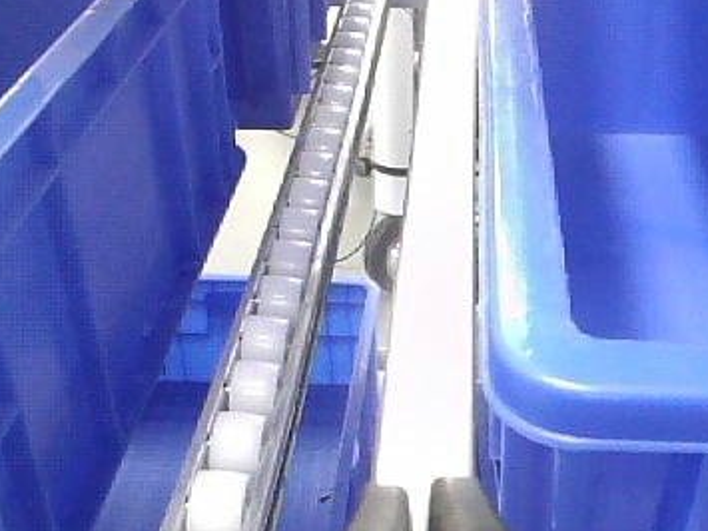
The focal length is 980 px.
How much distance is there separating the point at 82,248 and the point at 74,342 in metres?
0.036

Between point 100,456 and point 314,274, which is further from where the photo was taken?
point 314,274

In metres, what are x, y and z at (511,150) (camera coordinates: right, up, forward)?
(0.042, 0.031, 0.263)

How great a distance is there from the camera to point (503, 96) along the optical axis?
0.295 metres

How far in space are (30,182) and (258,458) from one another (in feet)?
0.434

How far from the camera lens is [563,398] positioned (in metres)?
0.187

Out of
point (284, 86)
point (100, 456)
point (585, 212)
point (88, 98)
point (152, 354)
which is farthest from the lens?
point (284, 86)

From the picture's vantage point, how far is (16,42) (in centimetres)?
61.2

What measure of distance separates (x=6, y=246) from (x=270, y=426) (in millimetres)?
132

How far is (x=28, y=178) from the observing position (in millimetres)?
325

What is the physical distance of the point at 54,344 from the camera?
36.2cm

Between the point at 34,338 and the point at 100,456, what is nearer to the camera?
the point at 34,338

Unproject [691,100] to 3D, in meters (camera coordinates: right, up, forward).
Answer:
(0.214, 0.105, 0.616)

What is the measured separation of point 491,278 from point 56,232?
19.0 centimetres

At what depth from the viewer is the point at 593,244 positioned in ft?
1.731

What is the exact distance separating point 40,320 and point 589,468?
0.214 metres

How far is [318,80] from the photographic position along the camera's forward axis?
0.649m

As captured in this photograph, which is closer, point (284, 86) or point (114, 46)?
point (114, 46)

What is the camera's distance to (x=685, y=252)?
518 mm

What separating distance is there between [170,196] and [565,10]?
0.264m

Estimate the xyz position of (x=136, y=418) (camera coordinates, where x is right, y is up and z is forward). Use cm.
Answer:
(-9.8, -7.0, 45.4)

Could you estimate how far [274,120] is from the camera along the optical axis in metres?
0.664

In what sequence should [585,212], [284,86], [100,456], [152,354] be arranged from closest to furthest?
[100,456] → [152,354] → [585,212] → [284,86]
